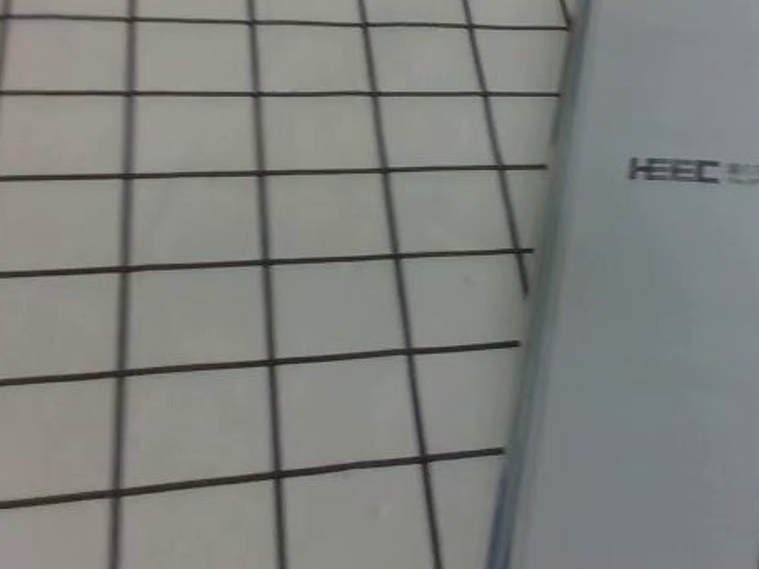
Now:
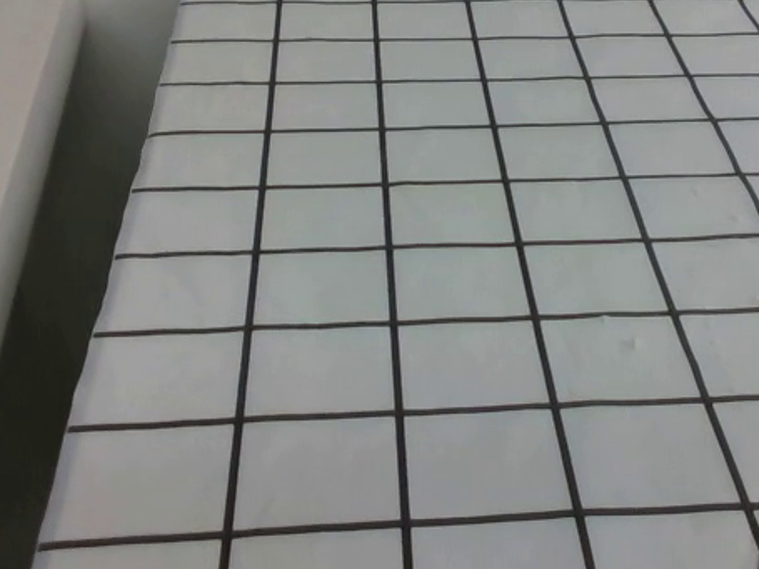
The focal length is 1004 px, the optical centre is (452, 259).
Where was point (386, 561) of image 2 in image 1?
out of view
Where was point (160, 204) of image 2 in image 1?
out of view
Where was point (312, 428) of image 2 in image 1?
out of view
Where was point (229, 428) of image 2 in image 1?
out of view
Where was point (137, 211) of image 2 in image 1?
out of view
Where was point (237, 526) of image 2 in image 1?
out of view
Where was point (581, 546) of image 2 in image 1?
out of view
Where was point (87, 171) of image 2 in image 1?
out of view
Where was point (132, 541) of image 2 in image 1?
out of view
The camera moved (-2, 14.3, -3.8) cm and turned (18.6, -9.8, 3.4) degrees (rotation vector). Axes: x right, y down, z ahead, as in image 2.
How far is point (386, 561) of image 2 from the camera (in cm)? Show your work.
In image 1: out of view, so can't triangulate
Depth ≈ 26.1 cm
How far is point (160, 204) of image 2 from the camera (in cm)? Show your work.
In image 1: out of view, so can't triangulate
Depth ≈ 36.1 cm
